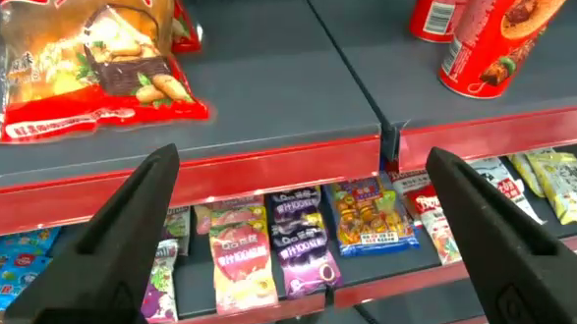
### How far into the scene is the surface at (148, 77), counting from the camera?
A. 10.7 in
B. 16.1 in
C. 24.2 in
A

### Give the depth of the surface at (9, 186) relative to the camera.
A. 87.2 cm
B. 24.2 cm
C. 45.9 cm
B

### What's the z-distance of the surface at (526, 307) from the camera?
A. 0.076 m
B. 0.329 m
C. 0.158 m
A

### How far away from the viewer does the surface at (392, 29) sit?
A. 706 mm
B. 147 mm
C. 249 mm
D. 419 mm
D

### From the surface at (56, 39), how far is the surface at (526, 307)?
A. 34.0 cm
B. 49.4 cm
A

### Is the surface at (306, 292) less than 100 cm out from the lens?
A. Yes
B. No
A

